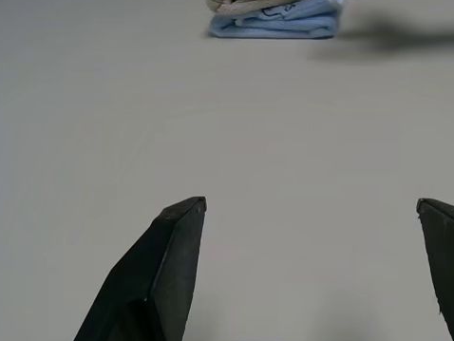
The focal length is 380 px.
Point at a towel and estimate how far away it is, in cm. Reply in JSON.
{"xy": [311, 17], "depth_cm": 48.7}
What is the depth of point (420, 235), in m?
0.229
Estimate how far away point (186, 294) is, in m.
0.100
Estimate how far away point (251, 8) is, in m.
0.476
